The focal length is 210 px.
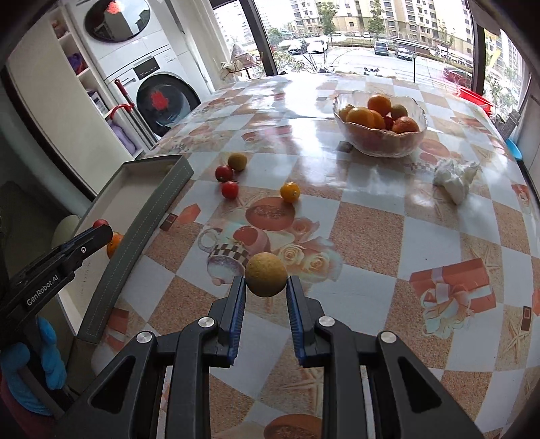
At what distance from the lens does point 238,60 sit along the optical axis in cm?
109.4

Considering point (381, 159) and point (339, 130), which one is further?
point (339, 130)

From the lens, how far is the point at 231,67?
3.698 feet

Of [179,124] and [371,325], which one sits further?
[179,124]

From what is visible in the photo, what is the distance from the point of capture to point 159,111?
976mm

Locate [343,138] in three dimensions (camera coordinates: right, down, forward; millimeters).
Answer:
(107, -124, 247)

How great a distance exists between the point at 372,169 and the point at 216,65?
171.1 centimetres

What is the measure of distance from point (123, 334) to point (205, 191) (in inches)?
8.10

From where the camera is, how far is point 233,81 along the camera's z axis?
4.172ft

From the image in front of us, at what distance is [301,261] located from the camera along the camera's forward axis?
0.560 feet

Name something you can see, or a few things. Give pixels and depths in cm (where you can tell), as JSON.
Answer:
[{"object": "glass bowl", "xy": [381, 144]}, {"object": "green-brown fruit", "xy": [237, 161], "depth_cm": 24.8}, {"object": "small orange fruit", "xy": [290, 191], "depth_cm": 19.7}, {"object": "patterned table", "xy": [371, 236], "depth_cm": 16.4}, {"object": "crumpled white tissue", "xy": [453, 177]}, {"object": "yellow-brown round fruit", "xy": [266, 274], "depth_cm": 11.1}]

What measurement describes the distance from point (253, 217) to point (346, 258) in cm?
10.1

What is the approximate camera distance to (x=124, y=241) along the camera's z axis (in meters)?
0.20

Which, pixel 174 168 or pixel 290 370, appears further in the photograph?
pixel 174 168

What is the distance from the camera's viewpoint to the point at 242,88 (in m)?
0.49

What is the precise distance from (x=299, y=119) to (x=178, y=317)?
325 millimetres

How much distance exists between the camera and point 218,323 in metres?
0.08

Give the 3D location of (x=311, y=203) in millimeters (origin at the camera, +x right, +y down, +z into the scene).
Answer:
(46, -27, 201)
